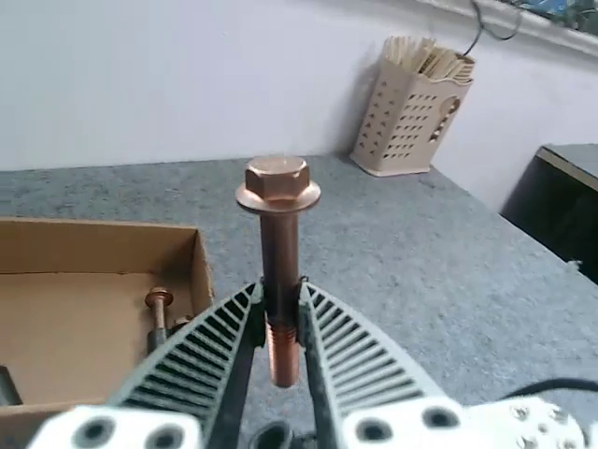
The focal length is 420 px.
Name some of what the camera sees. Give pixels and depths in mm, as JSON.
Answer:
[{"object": "shiny copper-coloured metal bolt", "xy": [278, 245], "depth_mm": 109}]

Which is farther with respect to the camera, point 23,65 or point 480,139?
point 480,139

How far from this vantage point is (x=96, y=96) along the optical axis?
0.411 metres

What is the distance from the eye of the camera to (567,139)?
861 millimetres

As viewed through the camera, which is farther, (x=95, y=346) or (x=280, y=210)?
(x=95, y=346)

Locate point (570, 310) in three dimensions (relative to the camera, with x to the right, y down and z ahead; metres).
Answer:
(0.314, 0.100, 0.489)

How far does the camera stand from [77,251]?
321 mm

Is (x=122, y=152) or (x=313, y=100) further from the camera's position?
(x=313, y=100)

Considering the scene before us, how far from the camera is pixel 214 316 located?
111 millimetres

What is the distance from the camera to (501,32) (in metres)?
0.568

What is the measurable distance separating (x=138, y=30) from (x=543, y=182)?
850 mm

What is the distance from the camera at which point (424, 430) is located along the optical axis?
0.074m

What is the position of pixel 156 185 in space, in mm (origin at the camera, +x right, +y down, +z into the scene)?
(-161, -43, 476)

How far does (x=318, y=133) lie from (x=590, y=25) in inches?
17.81

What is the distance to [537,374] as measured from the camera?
0.387 m

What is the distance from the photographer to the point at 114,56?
39.7cm

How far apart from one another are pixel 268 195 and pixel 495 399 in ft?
1.110

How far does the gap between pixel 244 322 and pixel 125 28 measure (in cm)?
37.3
